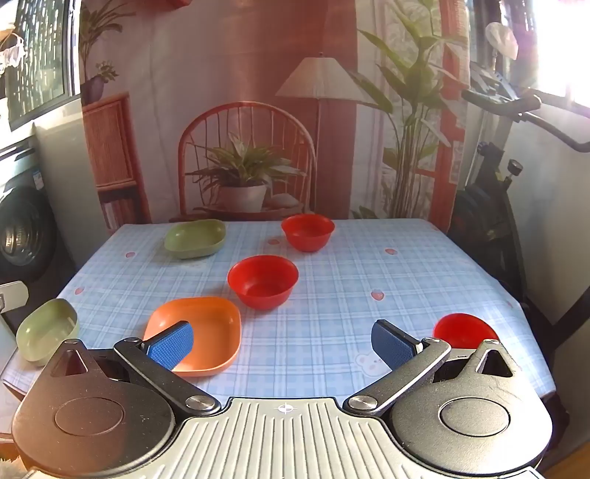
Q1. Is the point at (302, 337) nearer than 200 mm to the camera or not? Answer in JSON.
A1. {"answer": false}

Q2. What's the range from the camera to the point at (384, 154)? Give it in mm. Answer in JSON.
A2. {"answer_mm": 737}

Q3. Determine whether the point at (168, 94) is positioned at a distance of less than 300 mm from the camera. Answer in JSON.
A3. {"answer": false}

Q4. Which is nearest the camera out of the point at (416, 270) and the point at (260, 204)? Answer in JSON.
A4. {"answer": "point at (416, 270)"}

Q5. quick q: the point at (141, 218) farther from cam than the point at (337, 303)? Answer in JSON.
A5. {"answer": true}

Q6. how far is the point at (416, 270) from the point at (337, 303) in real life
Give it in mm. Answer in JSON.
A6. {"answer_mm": 201}

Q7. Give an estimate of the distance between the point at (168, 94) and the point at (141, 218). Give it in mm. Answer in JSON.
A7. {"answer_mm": 412}

